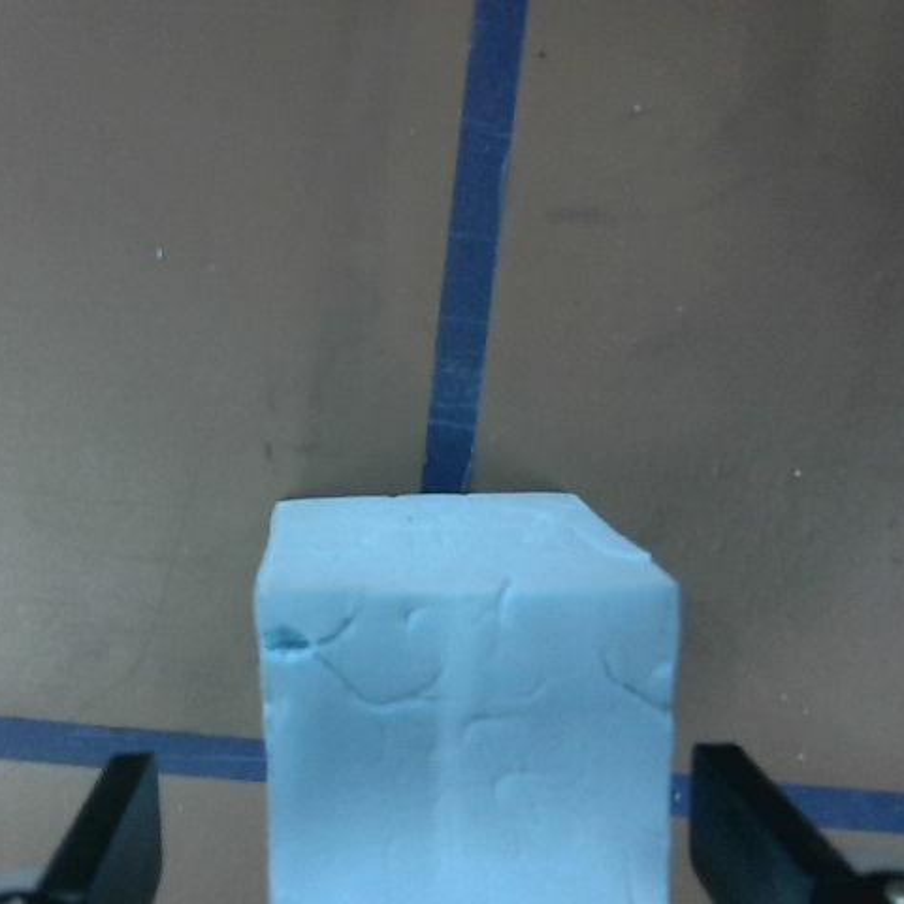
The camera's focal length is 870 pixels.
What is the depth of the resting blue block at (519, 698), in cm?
12.2
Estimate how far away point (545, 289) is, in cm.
17.1
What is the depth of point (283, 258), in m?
0.170
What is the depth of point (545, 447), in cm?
17.7
